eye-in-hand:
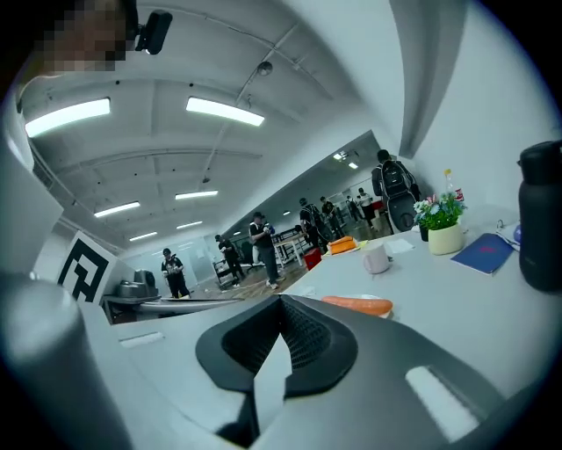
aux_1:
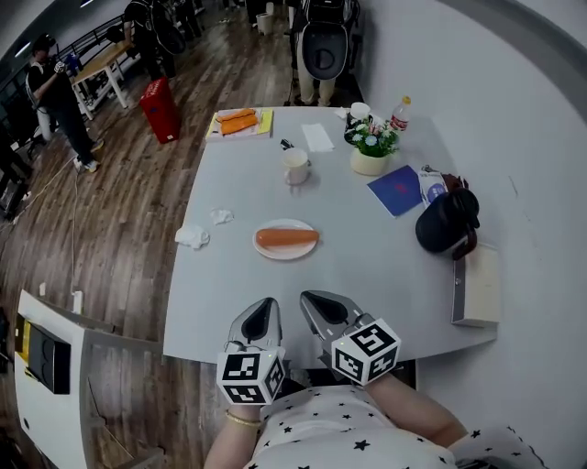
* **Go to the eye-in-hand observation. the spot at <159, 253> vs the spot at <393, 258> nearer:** spot at <393, 258>
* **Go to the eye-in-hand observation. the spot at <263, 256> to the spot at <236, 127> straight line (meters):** 2.66
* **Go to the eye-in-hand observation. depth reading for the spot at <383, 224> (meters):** 3.01
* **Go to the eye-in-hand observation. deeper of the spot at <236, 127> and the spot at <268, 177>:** spot at <268, 177>
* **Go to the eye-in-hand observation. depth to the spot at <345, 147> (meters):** 2.22
